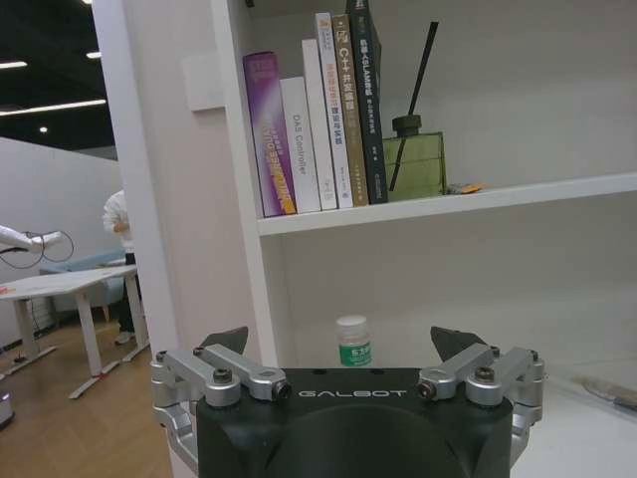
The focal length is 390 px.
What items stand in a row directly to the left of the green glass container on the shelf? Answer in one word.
Books
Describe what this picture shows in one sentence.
A robot gripper marked GALBOT faces a white shelving unit with books and a green glass container on the upper shelf and a small white bottle with a green label below, while a person stands near a white table in the background on the left.
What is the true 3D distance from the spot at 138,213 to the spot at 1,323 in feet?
14.0 feet
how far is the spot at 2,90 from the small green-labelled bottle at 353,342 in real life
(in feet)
23.3 feet
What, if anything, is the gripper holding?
The gripper isn't holding anything.
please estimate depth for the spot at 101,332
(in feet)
13.0 feet
